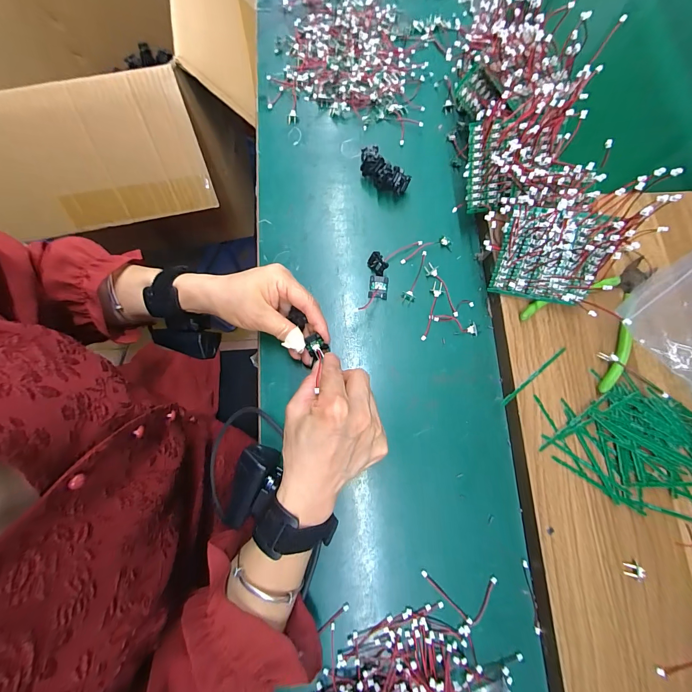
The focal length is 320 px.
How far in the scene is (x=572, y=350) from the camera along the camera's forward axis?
1.042 ft

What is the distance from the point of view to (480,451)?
1.057 feet

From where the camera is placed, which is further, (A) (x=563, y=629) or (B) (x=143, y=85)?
(B) (x=143, y=85)

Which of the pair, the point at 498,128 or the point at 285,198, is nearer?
the point at 498,128

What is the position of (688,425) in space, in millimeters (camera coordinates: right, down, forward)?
(315, 73, 295)

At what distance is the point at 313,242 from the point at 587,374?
316mm

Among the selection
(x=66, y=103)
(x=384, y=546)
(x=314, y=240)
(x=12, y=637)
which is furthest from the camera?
(x=66, y=103)

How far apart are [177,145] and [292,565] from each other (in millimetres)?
545

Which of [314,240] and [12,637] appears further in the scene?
[314,240]

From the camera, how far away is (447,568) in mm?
303

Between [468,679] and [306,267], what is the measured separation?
41.7 centimetres

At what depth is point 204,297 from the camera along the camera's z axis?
1.015ft

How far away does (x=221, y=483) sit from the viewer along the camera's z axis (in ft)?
1.39

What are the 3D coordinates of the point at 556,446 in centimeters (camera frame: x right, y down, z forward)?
(19.5, 9.3, 29.7)

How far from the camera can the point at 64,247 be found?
1.010 ft

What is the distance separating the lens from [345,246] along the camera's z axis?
0.38 metres

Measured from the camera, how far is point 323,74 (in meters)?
0.41

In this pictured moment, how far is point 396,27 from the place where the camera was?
442 mm

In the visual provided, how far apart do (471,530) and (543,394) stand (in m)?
0.15

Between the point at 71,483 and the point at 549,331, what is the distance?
404 mm

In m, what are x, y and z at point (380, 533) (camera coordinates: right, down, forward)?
(0.033, 0.182, 0.312)

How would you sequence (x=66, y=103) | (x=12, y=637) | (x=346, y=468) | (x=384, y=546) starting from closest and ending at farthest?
(x=12, y=637), (x=346, y=468), (x=384, y=546), (x=66, y=103)

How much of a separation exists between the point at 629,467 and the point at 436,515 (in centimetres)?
17.7
